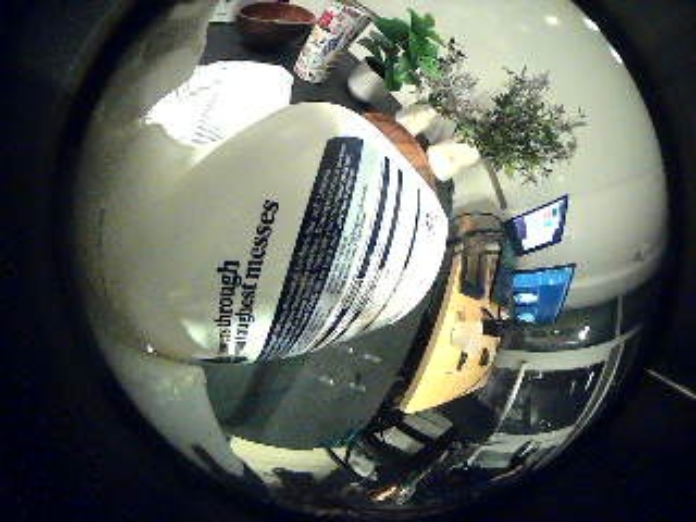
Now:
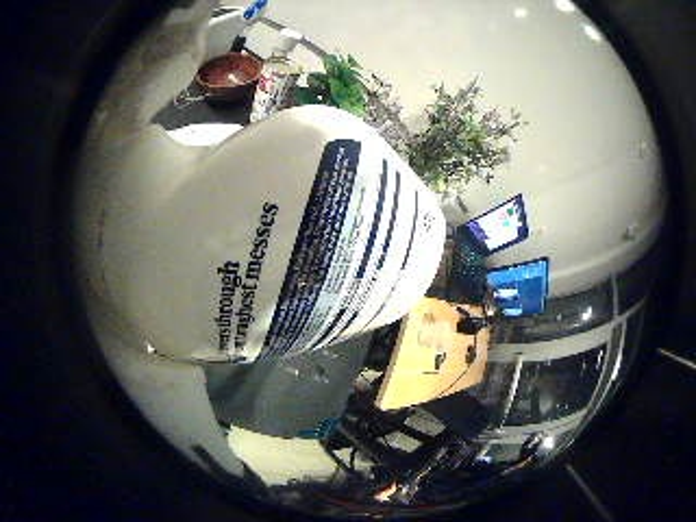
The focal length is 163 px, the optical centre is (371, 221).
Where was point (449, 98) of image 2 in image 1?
[522, 83]
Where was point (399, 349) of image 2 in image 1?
[432, 348]
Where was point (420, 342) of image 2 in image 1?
[452, 342]
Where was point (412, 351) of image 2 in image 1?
[443, 350]
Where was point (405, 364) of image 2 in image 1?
[435, 363]
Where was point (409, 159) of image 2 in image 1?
[479, 139]
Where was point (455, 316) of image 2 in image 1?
[480, 316]
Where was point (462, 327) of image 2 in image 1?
[487, 328]
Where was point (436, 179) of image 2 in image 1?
[508, 162]
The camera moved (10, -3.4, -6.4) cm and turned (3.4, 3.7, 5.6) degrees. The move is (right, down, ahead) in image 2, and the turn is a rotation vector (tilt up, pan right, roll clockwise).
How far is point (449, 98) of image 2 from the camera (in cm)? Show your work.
In image 1: (522, 83)
Lens distortion: too large to triangulate
Depth ~ 29.3 cm
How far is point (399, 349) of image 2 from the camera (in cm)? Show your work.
In image 1: (432, 348)
Lens distortion: too large to triangulate
Depth ~ 42.2 cm
